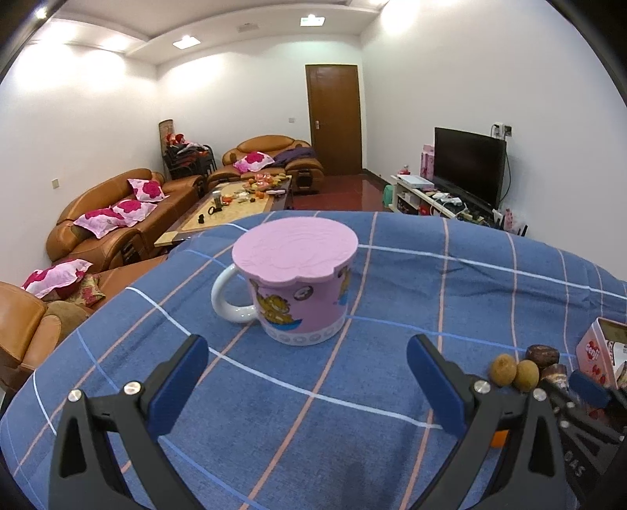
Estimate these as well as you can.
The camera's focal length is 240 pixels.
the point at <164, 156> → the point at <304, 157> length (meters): 2.31
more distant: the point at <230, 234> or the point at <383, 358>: point at <230, 234>
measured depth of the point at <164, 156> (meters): 3.14
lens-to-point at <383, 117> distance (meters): 2.82
